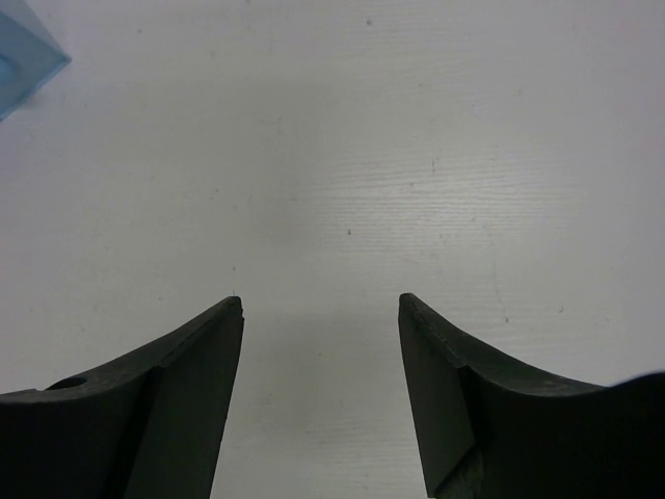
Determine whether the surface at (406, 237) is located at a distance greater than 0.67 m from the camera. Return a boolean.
false
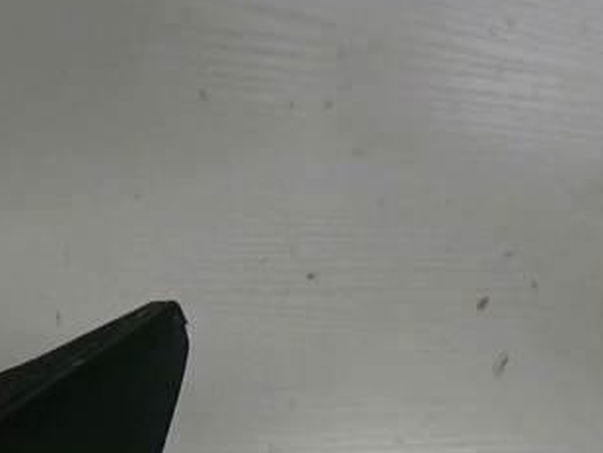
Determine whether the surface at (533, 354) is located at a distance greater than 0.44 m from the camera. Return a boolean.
false
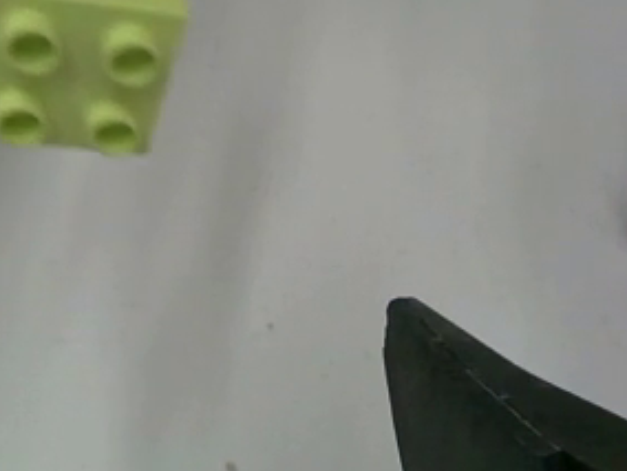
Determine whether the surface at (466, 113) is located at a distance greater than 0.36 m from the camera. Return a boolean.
true
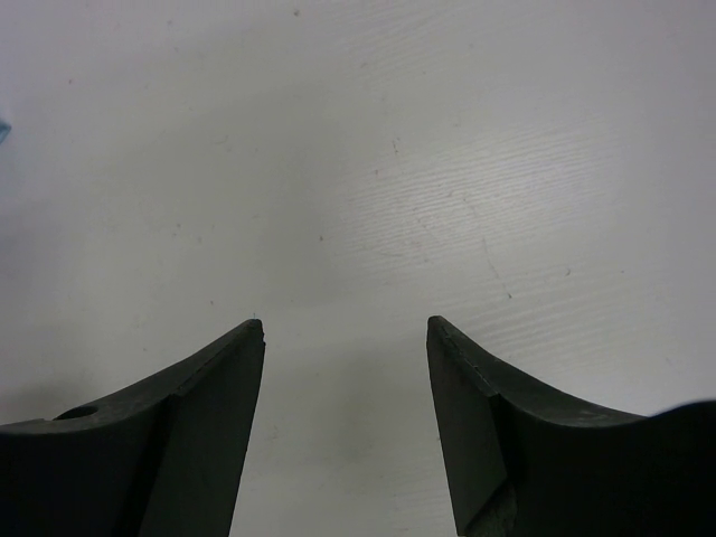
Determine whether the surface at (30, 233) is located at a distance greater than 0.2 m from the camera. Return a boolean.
true
